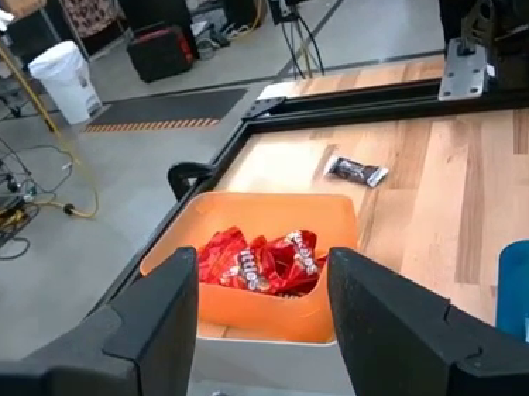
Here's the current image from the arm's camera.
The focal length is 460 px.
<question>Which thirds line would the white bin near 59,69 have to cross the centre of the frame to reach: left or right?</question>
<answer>right</answer>
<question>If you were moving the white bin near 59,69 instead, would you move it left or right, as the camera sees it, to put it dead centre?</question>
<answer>right</answer>
